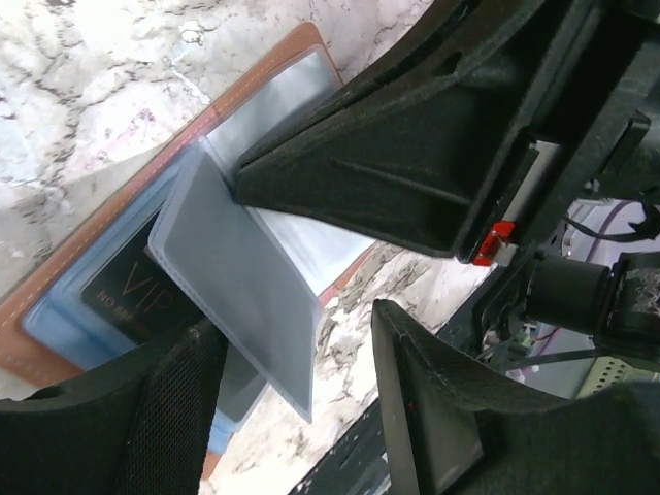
<question>What's the camera depth reading for the surface at [12, 202]?</question>
<answer>About 0.117 meters from the camera.</answer>
<question>Q: distance between the surface at [88, 111] and the surface at [525, 184]?</question>
<answer>About 0.133 meters apart.</answer>
<question>Give me the direct distance from the surface at [420, 162] to the surface at [12, 202].</question>
<answer>approx 0.119 meters</answer>
<question>How far is the surface at [301, 422] away from the surface at [487, 208]?</question>
<answer>Straight line: 0.144 meters.</answer>
<question>Please tell me whether the surface at [88, 111] or the surface at [279, 242] is farther from the camera.</question>
<answer>the surface at [279, 242]</answer>
<question>What distance is the surface at [420, 162] from the camera at?</question>
<answer>It's roughly 0.146 meters from the lens.</answer>
<question>The surface at [301, 422] or the surface at [525, 184]: which one is nearer the camera?</question>
<answer>That's the surface at [525, 184].</answer>
<question>How far is the surface at [487, 208] from where the picture was taken?</question>
<answer>About 0.147 meters.</answer>
